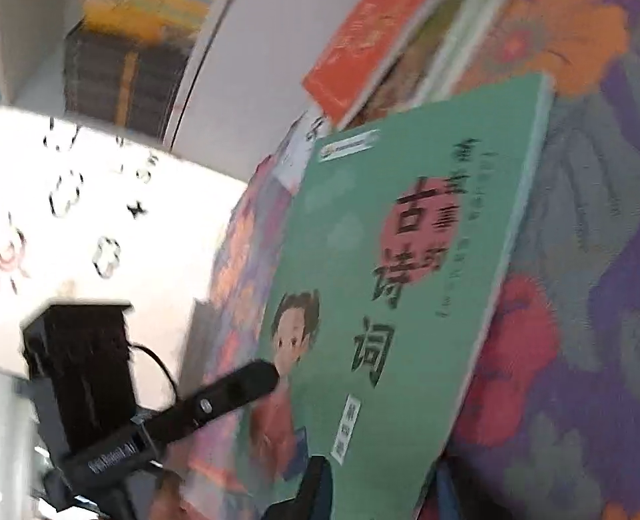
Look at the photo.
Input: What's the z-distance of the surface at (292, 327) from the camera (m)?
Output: 0.225 meters
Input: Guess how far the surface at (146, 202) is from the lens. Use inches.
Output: 73.0 inches
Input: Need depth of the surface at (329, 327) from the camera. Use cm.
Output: 18.7 centimeters
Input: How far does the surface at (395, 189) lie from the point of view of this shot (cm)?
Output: 17.3 centimeters
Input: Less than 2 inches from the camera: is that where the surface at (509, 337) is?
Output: no
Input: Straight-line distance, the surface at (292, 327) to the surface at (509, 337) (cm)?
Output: 14.1 centimeters
